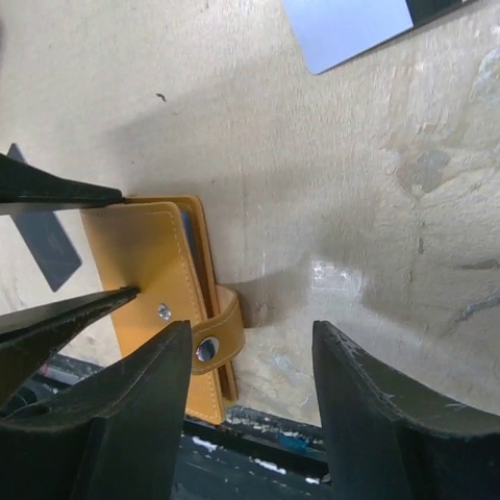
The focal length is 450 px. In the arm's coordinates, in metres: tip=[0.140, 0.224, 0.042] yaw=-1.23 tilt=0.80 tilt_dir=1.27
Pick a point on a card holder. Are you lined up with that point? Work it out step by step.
Card holder: pixel (147, 233)
Where the gripper would land if lowered vertically: (307, 299)
Gap right in the picture: about -0.070 m
Gap up in the picture: about 0.017 m
Picture right, in the arm's axes = (cos(yaw), sin(yaw)) = (cos(-1.23), sin(-1.23)) = (0.334, -0.942)
Picture up, in the arm's axes = (-sin(yaw), cos(yaw)) = (0.942, 0.334)
Move = gap right * picture right + gap up * picture up = -0.070 * (0.334, -0.942) + 0.017 * (0.942, 0.334) = (-0.007, 0.072) m
Goal = tip + move = (0.140, 0.224) + (-0.007, 0.072) = (0.133, 0.296) m
Distance to move = sqrt((-0.007)^2 + 0.072^2) = 0.072 m
Lined up (within 0.02 m)? 0.072 >= 0.02, so no
